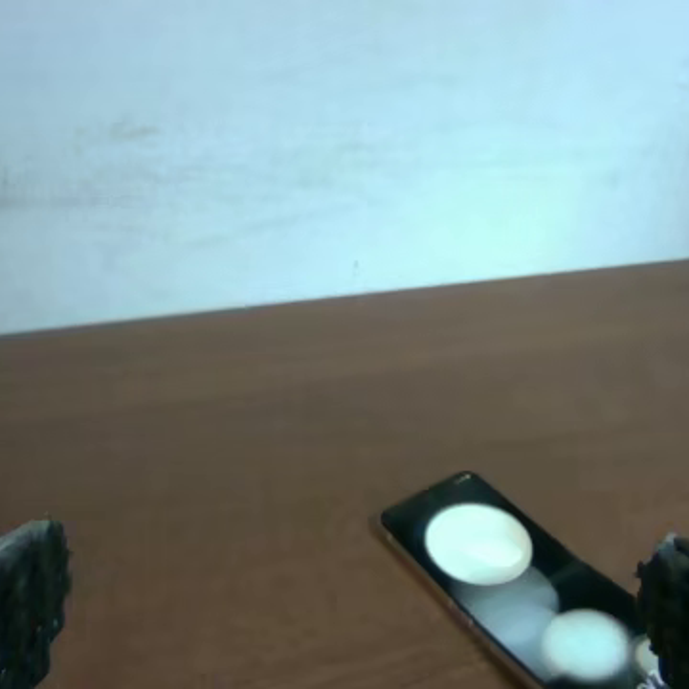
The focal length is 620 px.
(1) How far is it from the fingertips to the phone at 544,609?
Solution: ~233 mm.
